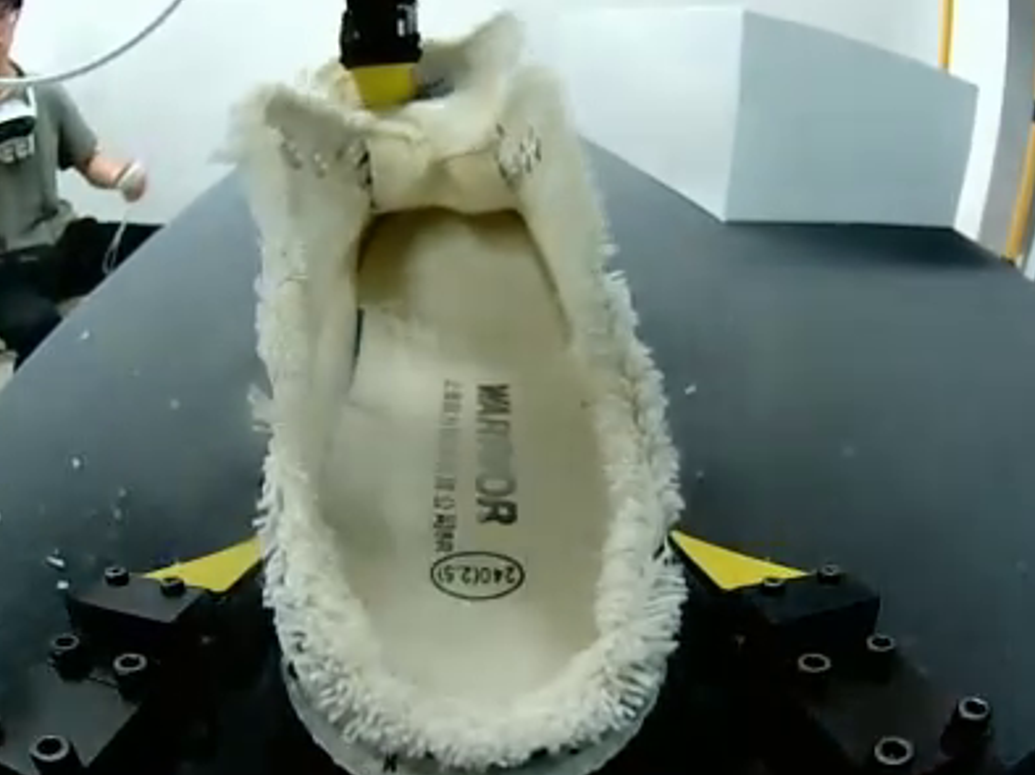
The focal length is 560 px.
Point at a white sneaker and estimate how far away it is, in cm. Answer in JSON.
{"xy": [471, 500], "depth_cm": 11.4}
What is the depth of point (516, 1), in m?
1.28
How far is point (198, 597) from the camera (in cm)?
7.3
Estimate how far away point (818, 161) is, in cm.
32.2
